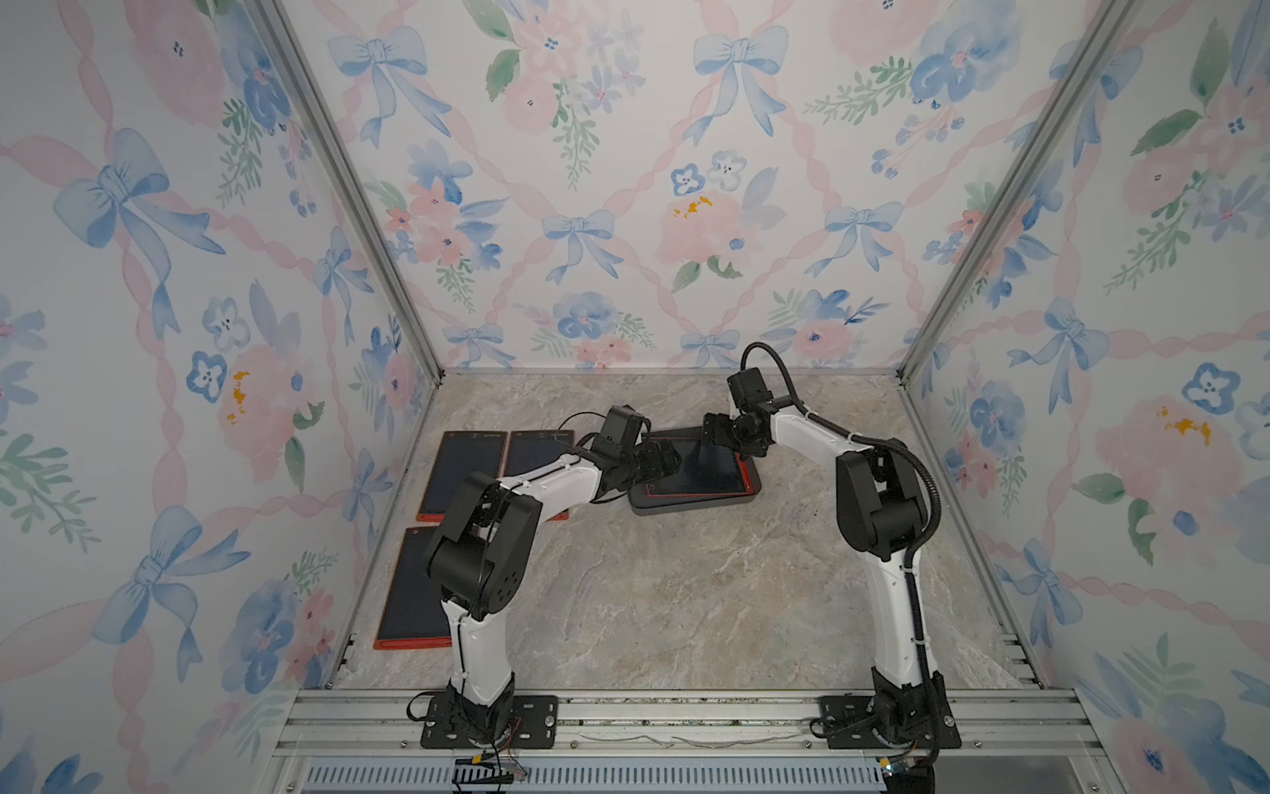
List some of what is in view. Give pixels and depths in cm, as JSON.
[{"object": "aluminium base rail frame", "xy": [594, 726], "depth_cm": 76.7}, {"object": "grey slotted cable duct", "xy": [313, 773], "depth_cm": 72.0}, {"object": "dark grey storage box", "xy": [637, 498], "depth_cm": 99.0}]
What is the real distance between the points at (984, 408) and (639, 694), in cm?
85.8
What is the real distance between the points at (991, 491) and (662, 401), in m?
0.699
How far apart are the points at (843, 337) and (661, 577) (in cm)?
72.1
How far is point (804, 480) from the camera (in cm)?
103.6
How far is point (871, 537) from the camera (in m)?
0.605
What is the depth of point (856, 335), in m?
1.191
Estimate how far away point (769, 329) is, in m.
1.172
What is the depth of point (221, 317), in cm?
61.8
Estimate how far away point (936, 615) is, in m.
0.863
